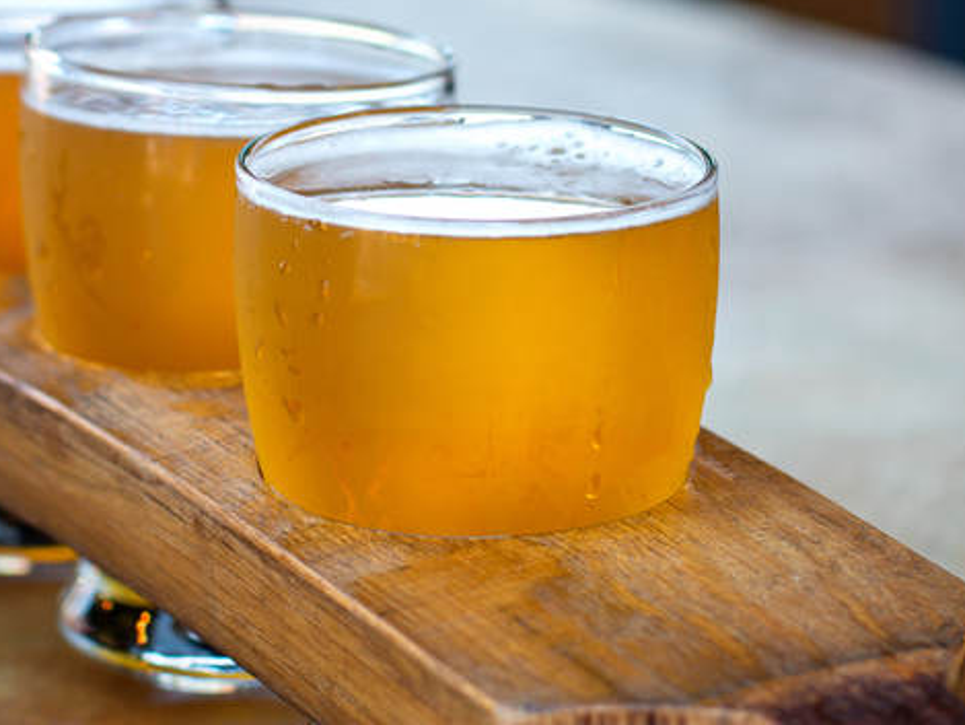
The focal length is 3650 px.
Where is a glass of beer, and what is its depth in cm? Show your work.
Position in the image: (169, 221)
Endpoints: (89, 653), (212, 17)
Apparent size = √((212 − 89)² + (653 − 17)²) = 648 px
Real size ≈ 9.5 cm
Depth = focal length × real size / apparent size = 3650 × 9.5 / 648 = 53.5 cm
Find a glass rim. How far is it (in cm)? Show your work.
Position in the image: (480, 227)
Endpoints: (233, 165), (719, 178)
Apparent size = √((719 − 233)² + (178 − 165)²) = 486 px
Real size ≈ 6.5 cm
Depth = focal length × real size / apparent size = 3650 × 6.5 / 486 = 48.8 cm
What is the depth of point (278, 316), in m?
0.49
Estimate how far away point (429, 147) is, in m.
0.51
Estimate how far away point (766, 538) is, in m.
0.49
